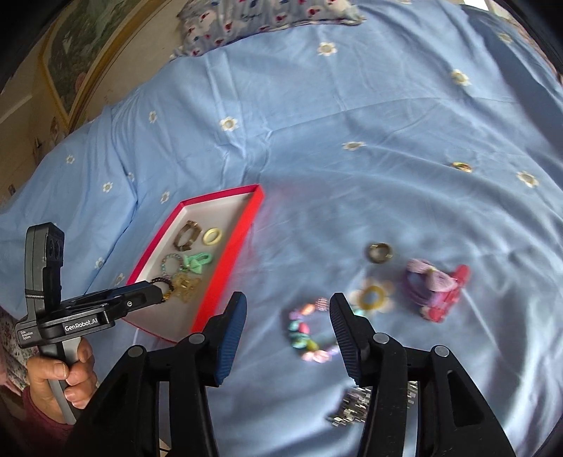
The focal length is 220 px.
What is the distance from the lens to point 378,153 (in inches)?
12.55

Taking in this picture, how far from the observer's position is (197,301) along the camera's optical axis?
0.262 m

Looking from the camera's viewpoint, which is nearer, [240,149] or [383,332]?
[383,332]

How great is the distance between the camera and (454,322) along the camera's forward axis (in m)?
0.127

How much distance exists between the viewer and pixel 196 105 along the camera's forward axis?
48.3 cm

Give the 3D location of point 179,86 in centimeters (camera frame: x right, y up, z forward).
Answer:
(-31.5, 46.1, 46.3)

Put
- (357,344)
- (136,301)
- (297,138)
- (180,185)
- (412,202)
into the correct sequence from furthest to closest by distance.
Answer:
(180,185) > (297,138) > (412,202) > (136,301) > (357,344)

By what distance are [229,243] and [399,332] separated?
0.739 feet

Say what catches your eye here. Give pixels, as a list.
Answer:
- colourful bead bracelet (305, 333)
- purple hair tie (433, 288)
- metal ring (379, 252)
- gold ring (463, 165)
- patterned pillow (268, 21)

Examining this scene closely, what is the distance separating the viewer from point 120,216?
657 mm

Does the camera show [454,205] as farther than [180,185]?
No

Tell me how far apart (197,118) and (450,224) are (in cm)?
62.7

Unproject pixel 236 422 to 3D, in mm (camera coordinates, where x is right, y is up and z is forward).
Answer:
(-42, -153, 131)

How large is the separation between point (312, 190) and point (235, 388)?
0.944 feet

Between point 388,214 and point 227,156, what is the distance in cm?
44.5

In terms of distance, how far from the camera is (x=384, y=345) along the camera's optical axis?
0.226ft

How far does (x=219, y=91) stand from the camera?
0.467 meters

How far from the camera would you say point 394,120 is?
35.1cm
